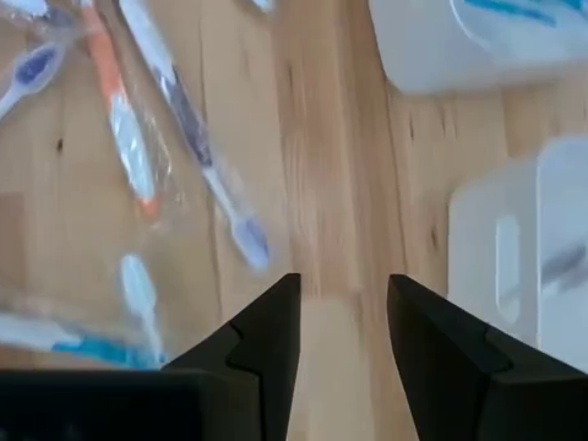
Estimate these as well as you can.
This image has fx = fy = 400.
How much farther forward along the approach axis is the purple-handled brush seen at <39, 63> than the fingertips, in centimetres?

The purple-handled brush seen at <39, 63> is 12.8 centimetres ahead.

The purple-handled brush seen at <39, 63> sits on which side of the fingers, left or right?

Hmm, left.

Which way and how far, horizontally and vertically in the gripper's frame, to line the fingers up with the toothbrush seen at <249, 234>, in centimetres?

Aligning the claw with the toothbrush seen at <249, 234> in the gripper's own frame takes 4.5 centimetres left and 3.3 centimetres down.

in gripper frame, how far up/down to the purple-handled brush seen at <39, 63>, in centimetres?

The up/down move of the end effector in its own frame that lines it up with the purple-handled brush seen at <39, 63> is 6.1 centimetres up.

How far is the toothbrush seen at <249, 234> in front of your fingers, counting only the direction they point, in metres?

The toothbrush seen at <249, 234>: 0.120 metres.

